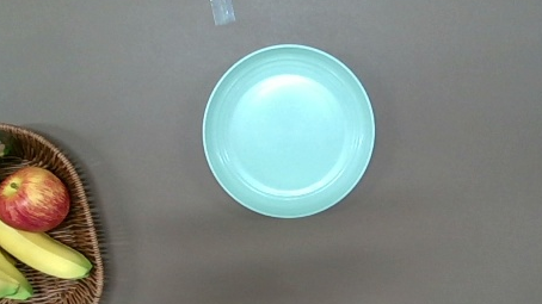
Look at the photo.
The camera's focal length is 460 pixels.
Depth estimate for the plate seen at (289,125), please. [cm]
55
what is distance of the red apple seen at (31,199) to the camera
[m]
0.50
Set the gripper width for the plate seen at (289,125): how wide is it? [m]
0.20
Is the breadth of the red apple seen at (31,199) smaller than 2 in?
no
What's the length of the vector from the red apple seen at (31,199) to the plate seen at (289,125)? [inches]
12
